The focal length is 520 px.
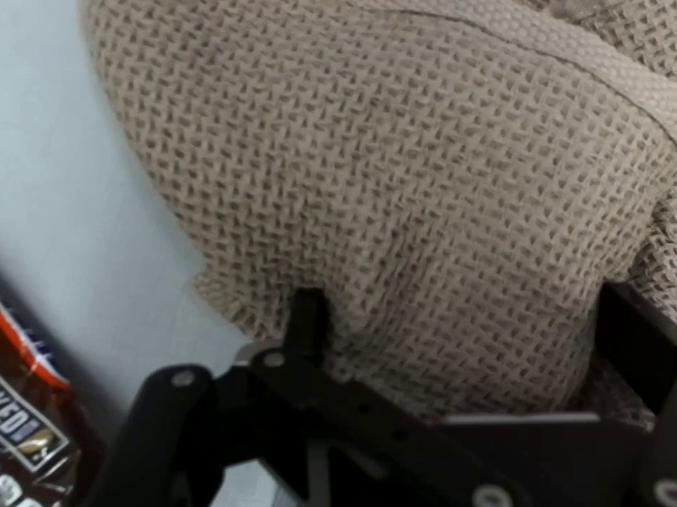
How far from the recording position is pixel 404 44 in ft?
0.465

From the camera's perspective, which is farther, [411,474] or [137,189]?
[137,189]

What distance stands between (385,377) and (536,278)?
2.07 inches

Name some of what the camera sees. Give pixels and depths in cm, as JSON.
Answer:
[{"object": "brown cloth", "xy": [401, 176], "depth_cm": 14.0}]

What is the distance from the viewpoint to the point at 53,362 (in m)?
0.152

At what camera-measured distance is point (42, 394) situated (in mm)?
146

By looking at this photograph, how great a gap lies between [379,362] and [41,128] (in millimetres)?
120

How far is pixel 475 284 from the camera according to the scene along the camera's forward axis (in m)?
0.143

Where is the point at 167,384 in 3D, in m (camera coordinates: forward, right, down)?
(0.107, -0.035, 0.027)

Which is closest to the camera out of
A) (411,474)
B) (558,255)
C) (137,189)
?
(411,474)

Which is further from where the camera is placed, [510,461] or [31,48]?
[31,48]

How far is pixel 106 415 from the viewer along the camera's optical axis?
0.165 metres

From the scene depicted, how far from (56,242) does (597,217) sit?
157 millimetres

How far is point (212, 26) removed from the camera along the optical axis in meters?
0.146

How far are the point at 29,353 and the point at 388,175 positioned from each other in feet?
0.366

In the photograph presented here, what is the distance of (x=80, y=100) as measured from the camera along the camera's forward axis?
0.510 feet

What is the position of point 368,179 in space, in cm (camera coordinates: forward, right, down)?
(14.1, 0.8, -2.0)

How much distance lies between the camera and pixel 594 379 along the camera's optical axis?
154mm
